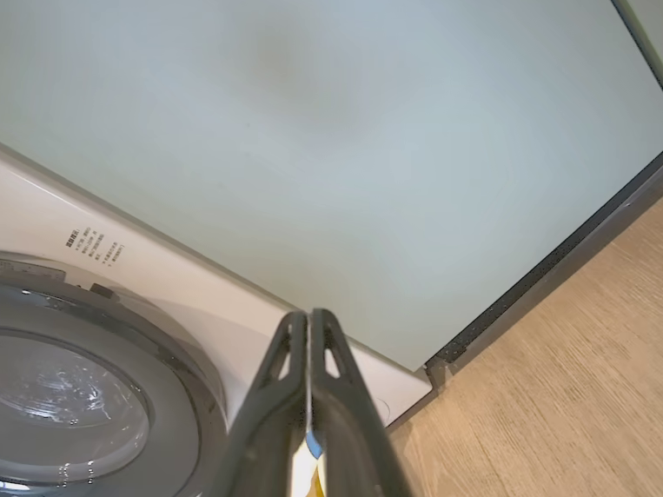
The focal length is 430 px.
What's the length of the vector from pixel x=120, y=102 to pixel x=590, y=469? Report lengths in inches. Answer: about 22.3 in
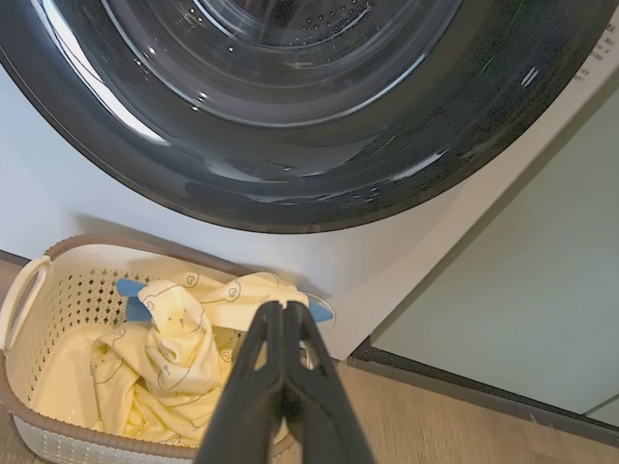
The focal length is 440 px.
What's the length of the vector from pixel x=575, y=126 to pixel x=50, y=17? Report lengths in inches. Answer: about 18.1 in
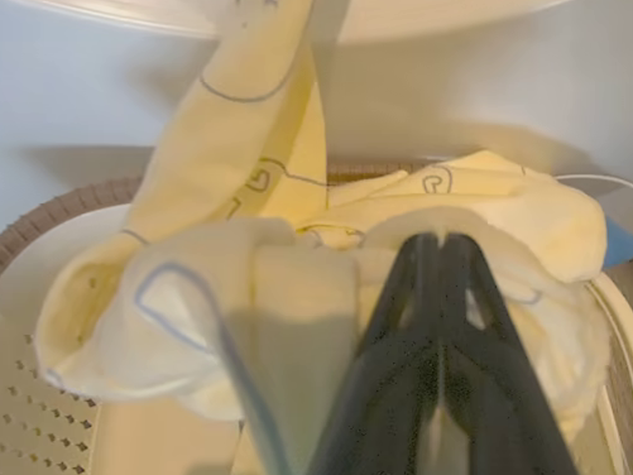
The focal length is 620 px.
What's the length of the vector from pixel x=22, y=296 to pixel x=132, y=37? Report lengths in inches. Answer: about 5.5 in
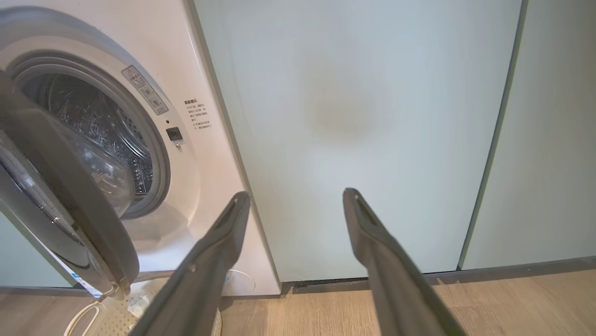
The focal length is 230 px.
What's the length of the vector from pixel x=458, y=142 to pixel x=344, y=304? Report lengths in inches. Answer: about 17.9 in
